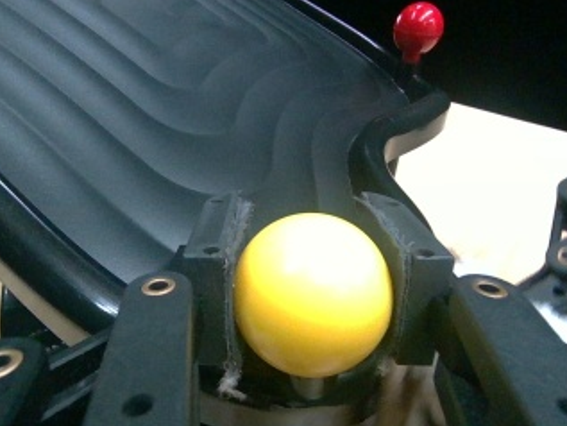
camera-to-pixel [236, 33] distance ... 26 cm
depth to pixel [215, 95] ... 21 cm
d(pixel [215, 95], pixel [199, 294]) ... 16 cm
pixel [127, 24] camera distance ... 22 cm
